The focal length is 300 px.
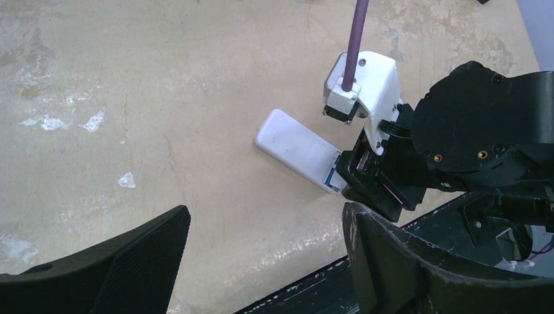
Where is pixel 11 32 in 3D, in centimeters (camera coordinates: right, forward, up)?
(-26.6, 30.4, 12.5)

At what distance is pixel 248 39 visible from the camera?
385 millimetres

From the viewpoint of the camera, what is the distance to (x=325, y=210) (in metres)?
0.39

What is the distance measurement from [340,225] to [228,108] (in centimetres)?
21.1

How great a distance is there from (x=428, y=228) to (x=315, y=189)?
19.5cm

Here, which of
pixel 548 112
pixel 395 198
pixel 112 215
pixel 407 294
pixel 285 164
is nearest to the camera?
pixel 407 294

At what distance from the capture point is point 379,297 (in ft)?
0.32

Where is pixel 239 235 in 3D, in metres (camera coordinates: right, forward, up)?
(-0.044, 0.352, -0.093)

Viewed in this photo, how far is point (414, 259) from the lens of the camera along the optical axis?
0.08 m

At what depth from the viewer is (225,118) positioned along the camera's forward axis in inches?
14.30

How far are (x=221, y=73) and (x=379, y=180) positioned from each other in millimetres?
226

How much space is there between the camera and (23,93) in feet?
0.99

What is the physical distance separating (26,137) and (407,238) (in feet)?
1.16

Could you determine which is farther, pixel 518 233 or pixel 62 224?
pixel 518 233

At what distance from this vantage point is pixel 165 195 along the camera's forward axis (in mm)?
331

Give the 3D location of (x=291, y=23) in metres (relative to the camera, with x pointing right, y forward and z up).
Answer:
(0.021, 0.409, 0.183)

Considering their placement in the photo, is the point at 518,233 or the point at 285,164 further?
the point at 518,233

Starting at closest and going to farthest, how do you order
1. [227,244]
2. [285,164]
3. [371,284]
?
[371,284] → [227,244] → [285,164]

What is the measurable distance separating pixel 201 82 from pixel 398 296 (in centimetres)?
33.0

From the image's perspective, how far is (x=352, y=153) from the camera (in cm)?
25.7

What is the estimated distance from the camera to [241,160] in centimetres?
36.3

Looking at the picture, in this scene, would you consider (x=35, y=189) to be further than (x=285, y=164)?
No

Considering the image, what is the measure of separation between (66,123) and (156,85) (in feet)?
0.32
